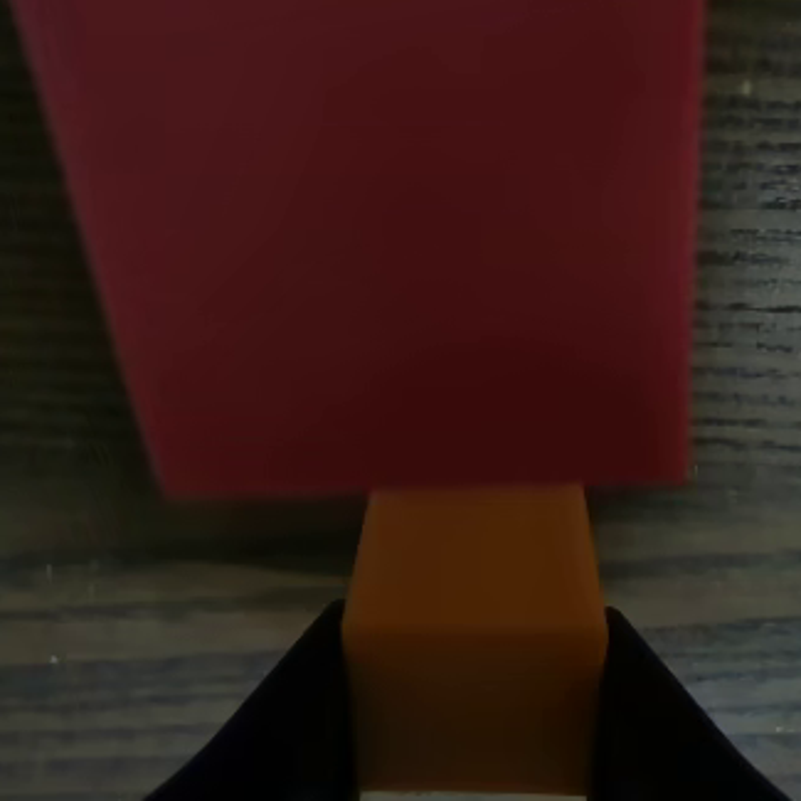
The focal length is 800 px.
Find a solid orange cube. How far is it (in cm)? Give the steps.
Pixel: (471, 617)
Opposite edges: (346, 639), (605, 639)
Size in the image = 605 - 346 = 259 px
Real size ≈ 2.6 cm
Depth = focal length × real size / size in the image = 800 × 2.6 / 259 = 8.0 cm
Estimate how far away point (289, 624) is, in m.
0.114
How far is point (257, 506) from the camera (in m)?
0.105
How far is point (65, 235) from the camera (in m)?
0.090
